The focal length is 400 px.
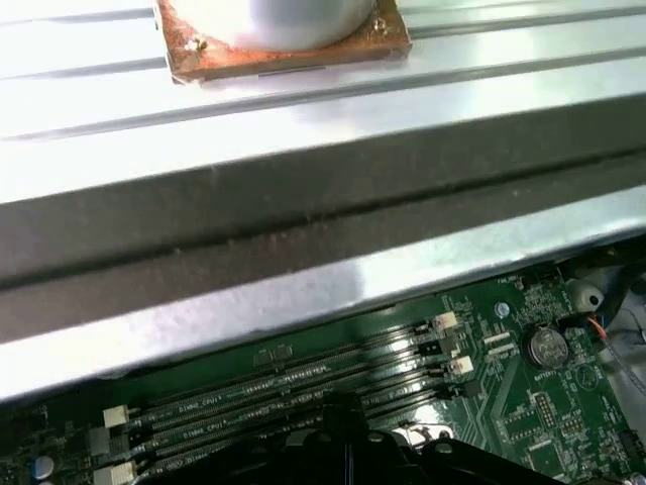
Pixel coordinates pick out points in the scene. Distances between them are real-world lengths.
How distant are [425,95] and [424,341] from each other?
16.7 centimetres

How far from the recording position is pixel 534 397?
19.5 centimetres

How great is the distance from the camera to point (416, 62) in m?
0.274

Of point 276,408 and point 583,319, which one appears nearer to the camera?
point 276,408

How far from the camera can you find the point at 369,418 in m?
0.179

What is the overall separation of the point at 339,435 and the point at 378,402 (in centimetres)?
7.6

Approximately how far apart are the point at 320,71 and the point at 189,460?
0.759ft

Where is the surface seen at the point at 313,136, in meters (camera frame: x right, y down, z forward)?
(-0.006, -0.068, 0.247)

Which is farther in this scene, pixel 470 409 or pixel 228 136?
pixel 228 136

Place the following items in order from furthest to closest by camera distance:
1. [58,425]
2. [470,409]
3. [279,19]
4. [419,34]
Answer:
[419,34]
[279,19]
[470,409]
[58,425]

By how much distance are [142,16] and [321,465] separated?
280mm

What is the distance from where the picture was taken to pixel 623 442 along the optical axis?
0.194m

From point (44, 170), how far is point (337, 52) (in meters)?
0.186

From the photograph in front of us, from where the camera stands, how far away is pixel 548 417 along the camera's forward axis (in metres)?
0.193

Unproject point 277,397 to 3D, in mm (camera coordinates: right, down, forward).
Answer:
(-21, 67, 177)

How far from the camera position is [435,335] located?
0.191 metres

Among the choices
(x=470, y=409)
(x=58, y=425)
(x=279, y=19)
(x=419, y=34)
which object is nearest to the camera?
(x=58, y=425)

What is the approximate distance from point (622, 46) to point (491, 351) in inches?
10.87

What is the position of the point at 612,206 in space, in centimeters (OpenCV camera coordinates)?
(3.8, -0.5, 5.2)

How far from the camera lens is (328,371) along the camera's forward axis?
0.602ft

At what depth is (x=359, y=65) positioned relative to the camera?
0.266 meters

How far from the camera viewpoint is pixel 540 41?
29.6 centimetres

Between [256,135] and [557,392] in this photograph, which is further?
[256,135]
